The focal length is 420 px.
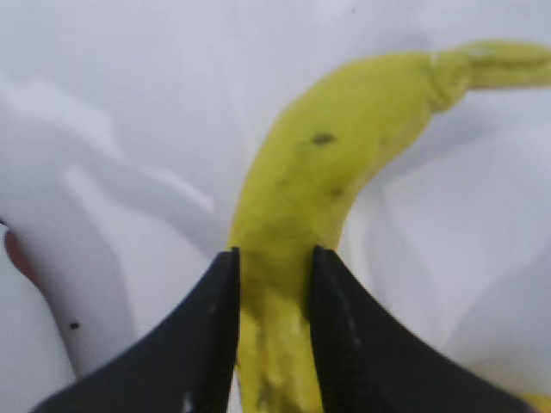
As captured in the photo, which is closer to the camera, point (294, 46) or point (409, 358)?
point (409, 358)

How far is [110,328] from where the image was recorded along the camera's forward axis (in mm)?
176

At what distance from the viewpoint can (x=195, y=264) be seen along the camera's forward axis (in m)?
0.167

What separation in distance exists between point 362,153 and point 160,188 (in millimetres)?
84

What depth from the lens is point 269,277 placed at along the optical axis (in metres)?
0.122

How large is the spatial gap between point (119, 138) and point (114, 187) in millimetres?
20

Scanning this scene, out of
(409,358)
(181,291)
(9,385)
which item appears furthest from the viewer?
(181,291)

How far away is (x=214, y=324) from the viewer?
8.1 centimetres

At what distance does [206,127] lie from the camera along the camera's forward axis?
0.526 feet

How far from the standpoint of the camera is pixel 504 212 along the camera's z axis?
14.7 cm

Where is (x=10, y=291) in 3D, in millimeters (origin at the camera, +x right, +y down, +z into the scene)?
(-94, 35, 150)

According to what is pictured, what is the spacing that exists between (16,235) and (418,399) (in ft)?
0.559

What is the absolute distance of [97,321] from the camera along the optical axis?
0.579ft

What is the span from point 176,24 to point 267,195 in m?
0.078

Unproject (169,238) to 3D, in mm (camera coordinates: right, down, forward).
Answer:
(-43, 19, 168)

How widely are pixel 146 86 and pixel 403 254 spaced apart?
11.5 centimetres

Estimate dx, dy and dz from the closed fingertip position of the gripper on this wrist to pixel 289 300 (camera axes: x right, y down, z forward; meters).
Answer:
(0.005, 0.006, 0.002)

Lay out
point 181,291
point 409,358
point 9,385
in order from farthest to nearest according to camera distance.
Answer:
point 181,291 > point 9,385 > point 409,358

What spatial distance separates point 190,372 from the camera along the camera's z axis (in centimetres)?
6.5

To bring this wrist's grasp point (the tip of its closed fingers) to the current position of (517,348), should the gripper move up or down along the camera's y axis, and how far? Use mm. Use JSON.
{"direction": "down", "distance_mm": 31}

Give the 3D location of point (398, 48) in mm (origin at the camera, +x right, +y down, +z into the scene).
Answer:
(41, -49, 146)

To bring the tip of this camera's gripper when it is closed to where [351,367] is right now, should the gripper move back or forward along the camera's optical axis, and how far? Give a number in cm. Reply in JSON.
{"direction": "back", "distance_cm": 4.9}

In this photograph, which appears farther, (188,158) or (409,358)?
(188,158)

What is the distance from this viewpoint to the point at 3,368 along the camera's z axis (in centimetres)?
13.7

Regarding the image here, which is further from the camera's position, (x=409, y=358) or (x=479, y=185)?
(x=479, y=185)

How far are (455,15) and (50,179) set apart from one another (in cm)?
16.4

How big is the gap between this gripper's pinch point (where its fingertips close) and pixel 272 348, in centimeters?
2.1
